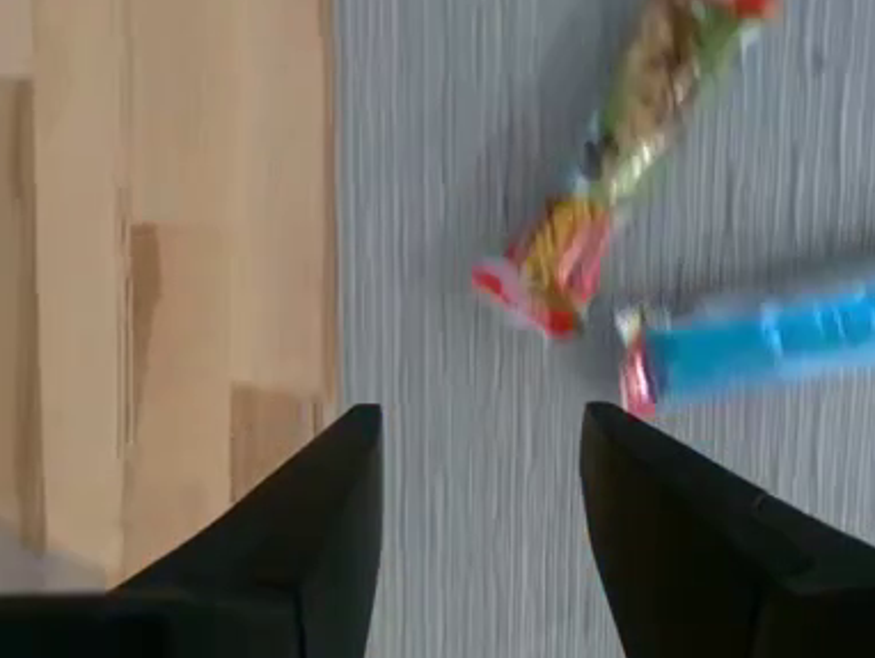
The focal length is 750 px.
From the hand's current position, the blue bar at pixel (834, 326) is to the right.
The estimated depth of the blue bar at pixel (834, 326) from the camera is 23 centimetres.
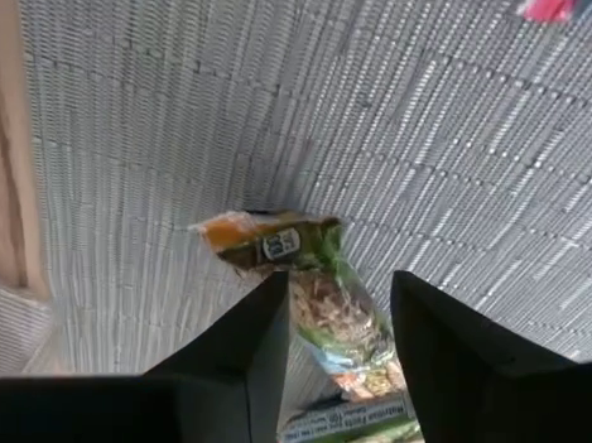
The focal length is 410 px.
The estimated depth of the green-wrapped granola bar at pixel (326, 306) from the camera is 13 centimetres.
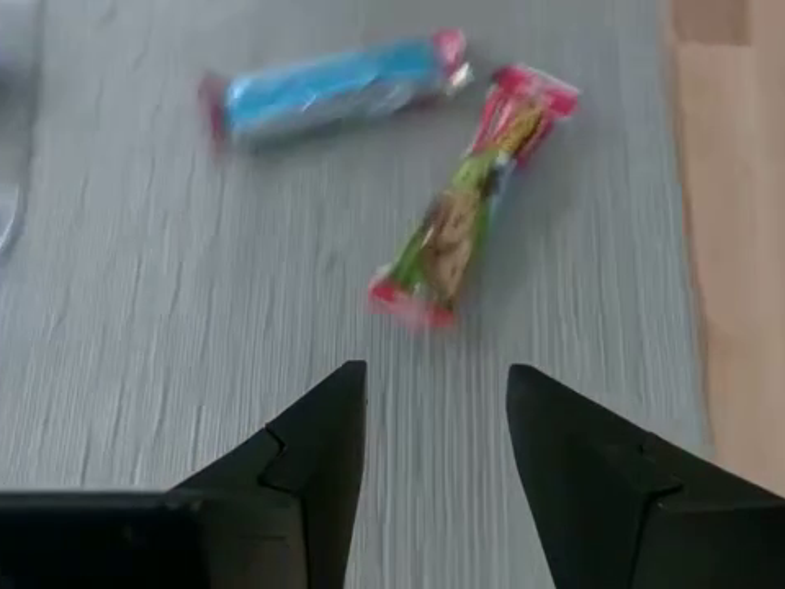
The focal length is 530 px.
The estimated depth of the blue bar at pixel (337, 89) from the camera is 26 centimetres.
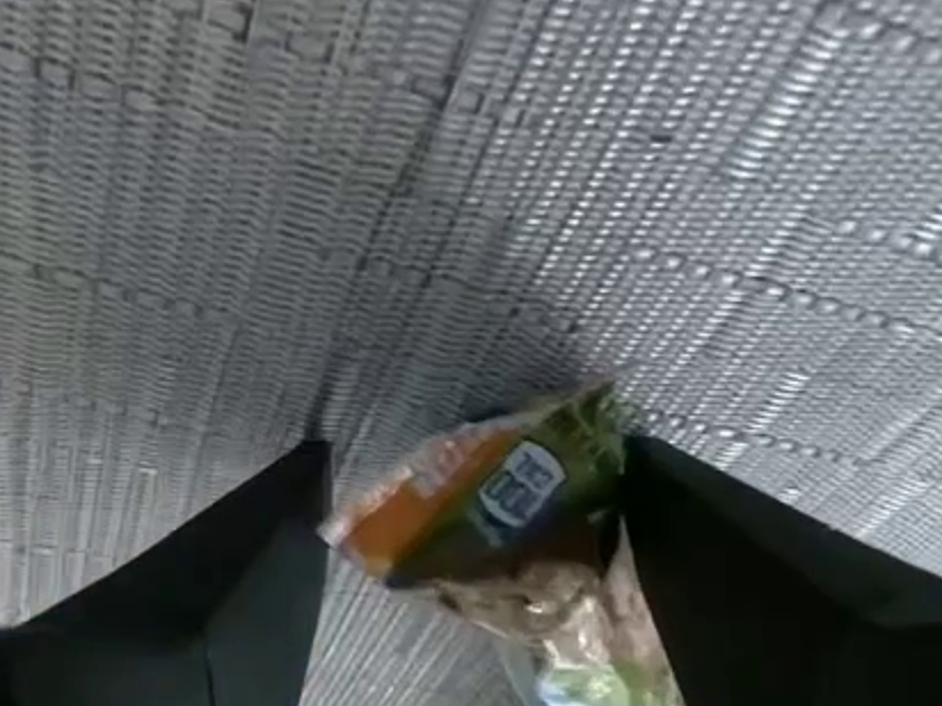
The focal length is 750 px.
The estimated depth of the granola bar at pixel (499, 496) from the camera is 9 centimetres.
